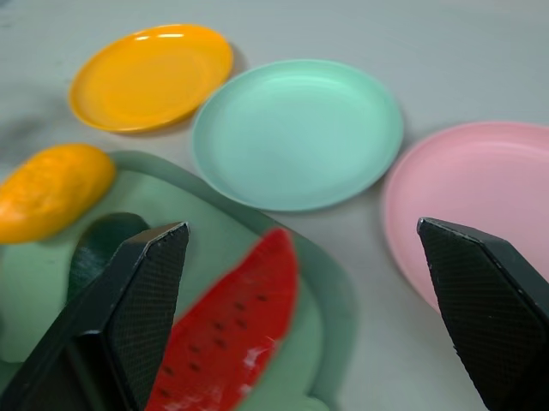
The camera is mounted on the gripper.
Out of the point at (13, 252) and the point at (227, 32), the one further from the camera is the point at (227, 32).
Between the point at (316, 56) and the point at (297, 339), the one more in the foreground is the point at (297, 339).
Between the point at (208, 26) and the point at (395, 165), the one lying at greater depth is the point at (208, 26).
